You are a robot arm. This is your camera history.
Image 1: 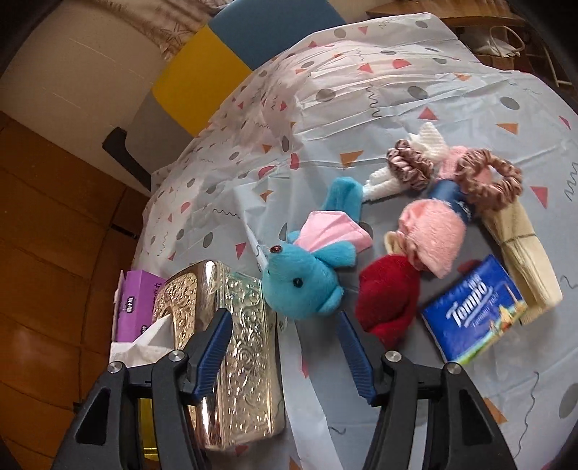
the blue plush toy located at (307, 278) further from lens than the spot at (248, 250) No.
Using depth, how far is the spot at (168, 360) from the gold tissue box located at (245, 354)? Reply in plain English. The segment joining the spot at (168, 360) and the gold tissue box located at (245, 354) has a length of 0.113 m.
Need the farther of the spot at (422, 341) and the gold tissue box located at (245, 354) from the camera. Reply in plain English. From the camera's viewpoint, the farther of the spot at (422, 341) and the gold tissue box located at (245, 354) is the gold tissue box located at (245, 354).
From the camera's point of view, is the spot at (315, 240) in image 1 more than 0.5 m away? No.
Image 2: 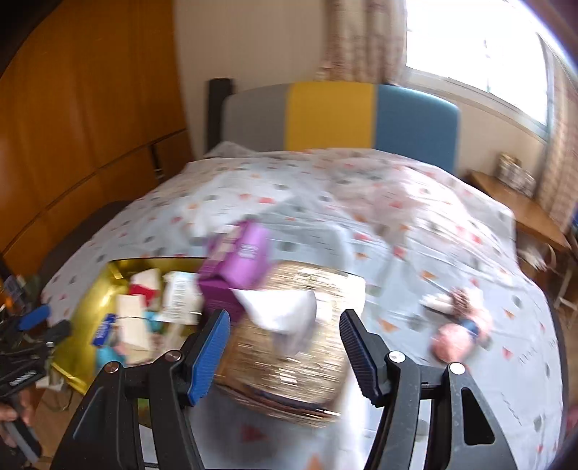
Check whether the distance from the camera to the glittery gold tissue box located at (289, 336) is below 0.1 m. No.
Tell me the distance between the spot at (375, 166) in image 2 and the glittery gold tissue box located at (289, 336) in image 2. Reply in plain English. As the crow flies, the spot at (375, 166) in image 2 to the glittery gold tissue box located at (289, 336) in image 2 is 0.686 m.
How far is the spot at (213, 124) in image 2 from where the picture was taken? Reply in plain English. The spot at (213, 124) in image 2 sits 1.076 m from the camera.
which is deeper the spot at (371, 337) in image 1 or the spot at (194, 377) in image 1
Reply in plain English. As for the spot at (371, 337) in image 1 and the spot at (194, 377) in image 1, the farther away is the spot at (371, 337) in image 1.
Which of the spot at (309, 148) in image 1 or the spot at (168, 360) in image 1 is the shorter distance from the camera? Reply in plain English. Looking at the spot at (309, 148) in image 1 and the spot at (168, 360) in image 1, what sits nearer the lens is the spot at (168, 360) in image 1.
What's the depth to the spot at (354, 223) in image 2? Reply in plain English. Measured from the camera, the spot at (354, 223) in image 2 is 0.524 m away.
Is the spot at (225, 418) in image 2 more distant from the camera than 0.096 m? Yes.
